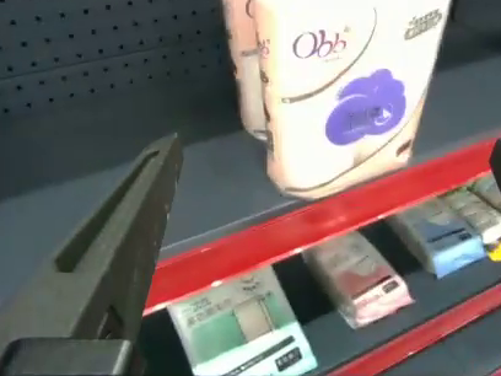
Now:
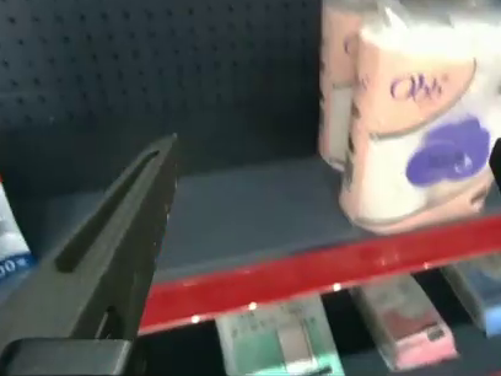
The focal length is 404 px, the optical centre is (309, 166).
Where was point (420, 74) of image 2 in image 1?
[321, 29]
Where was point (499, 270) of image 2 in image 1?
[441, 215]
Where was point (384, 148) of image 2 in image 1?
[298, 111]
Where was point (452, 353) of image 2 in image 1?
[407, 300]
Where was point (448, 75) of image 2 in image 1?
[350, 27]
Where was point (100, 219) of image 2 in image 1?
on the gripper
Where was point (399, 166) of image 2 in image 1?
[318, 128]
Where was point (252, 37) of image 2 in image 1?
[155, 12]
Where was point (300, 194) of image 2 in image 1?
[227, 172]
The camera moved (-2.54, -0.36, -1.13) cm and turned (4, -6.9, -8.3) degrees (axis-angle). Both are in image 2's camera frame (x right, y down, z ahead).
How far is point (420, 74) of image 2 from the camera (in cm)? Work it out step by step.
Same point in image 1: (321, 29)
Lens distortion: small
Corrected for the turn = (321, 29) rotated by (-4, 6.9, 8.3) degrees = (387, 65)
Shift in x = 387 − 420 = -33 px
Pixels from centre = 387 − 309 = 78 px
Depth = (focal length × move right − pixels from centre × move ahead) ÷ shift = (404 × (-2.54) − 78 × (-1.13)) ÷ (-33) = (-1026.16 − (-88.14)) ÷ (-33) = -938.02 ÷ (-33) = 28.4 cm
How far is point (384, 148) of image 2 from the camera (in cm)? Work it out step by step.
Same point in image 1: (298, 111)
Lens distortion: small
Corrected for the turn = (298, 111) rotated by (-4, 6.9, 8.3) degrees = (353, 142)
Shift in x = 353 − 384 = -31 px
Pixels from centre = 353 − 309 = 44 px
Depth = (focal length × move right − pixels from centre × move ahead) ÷ shift = (404 × (-2.54) − 44 × (-1.13)) ÷ (-31) = (-1026.16 − (-49.72)) ÷ (-31) = -976.44 ÷ (-31) = 31.5 cm
